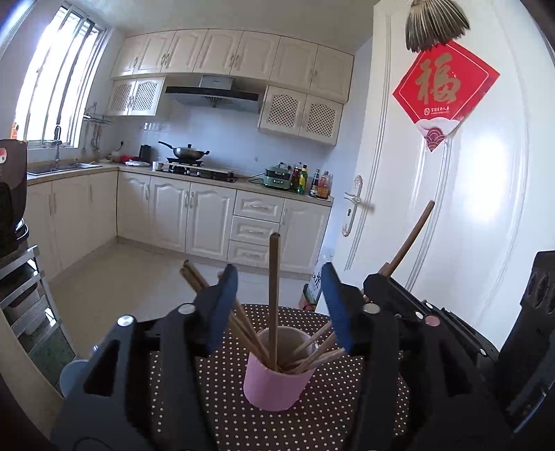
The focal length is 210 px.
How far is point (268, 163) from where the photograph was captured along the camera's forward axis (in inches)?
85.35

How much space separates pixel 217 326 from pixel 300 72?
6.802 feet

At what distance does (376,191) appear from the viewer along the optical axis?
69.9 cm

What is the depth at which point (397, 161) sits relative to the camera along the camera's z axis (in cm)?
60.1

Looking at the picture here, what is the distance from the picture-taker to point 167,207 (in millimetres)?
1684

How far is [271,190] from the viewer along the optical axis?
181.1cm

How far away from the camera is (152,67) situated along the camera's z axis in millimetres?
1481

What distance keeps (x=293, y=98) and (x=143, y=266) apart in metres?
1.984

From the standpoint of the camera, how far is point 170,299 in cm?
122.7

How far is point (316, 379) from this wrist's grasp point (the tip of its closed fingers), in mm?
263

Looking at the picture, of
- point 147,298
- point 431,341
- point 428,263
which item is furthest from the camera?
point 147,298

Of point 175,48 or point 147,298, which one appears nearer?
point 147,298

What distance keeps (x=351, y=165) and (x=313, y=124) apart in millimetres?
606

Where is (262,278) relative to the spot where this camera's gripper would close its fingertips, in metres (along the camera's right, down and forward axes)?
(-0.154, 0.519, 1.709)

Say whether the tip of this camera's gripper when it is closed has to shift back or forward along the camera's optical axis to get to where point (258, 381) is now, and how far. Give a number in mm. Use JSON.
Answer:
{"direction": "forward", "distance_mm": 54}

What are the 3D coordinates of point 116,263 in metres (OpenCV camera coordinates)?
(-1.344, 0.402, 1.362)

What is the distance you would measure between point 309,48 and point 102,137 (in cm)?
237.0

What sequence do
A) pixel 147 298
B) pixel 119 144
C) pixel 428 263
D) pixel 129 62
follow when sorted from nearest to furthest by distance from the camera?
pixel 428 263, pixel 147 298, pixel 129 62, pixel 119 144

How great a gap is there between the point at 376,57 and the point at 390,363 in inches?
41.21

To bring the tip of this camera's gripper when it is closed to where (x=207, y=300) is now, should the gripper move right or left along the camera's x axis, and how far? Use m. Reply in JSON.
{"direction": "left", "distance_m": 0.032}

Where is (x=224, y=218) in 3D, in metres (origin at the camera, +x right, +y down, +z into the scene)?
(-0.455, 0.025, 1.750)

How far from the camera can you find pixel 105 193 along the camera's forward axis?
1415 millimetres

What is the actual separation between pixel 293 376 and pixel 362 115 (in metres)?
1.696

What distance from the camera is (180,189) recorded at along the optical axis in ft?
5.438

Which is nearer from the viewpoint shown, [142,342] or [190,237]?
[142,342]

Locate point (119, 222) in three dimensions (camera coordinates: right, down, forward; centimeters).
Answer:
(-155.5, 7.4, 167.7)
